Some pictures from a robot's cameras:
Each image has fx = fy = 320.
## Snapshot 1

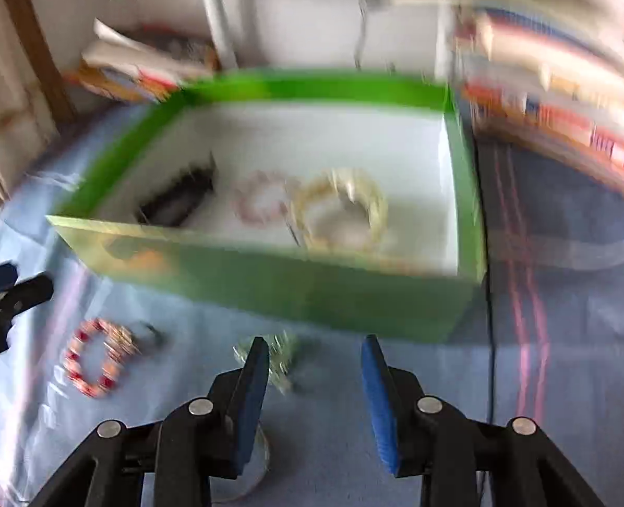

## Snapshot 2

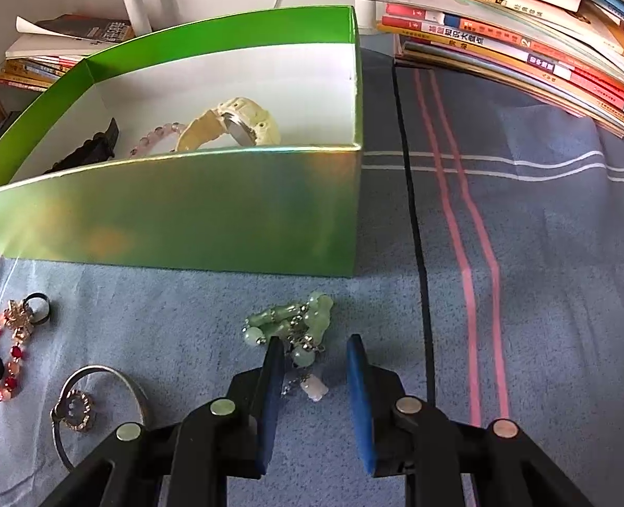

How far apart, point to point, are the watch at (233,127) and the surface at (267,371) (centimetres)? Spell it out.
Fifteen centimetres.
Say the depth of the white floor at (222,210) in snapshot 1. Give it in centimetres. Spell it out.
Twenty-six centimetres.
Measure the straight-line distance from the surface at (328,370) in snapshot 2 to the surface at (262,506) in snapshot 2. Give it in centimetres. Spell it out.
Six centimetres.
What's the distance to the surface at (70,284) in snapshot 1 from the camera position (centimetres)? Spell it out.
Twenty-three centimetres.
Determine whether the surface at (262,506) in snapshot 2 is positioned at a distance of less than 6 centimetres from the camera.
No.
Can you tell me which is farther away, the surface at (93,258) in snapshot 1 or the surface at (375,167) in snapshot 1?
The surface at (375,167) in snapshot 1.
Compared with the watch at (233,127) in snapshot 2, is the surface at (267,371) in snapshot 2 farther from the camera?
No.
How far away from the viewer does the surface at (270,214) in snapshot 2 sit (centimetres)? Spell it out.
Eleven centimetres.
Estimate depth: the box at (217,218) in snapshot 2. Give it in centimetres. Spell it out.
Twelve centimetres.
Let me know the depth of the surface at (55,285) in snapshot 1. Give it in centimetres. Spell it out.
Twenty-three centimetres.
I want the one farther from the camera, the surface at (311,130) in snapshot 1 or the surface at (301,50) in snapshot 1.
The surface at (301,50) in snapshot 1.
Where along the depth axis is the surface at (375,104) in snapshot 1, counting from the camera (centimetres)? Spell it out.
Twenty-seven centimetres.
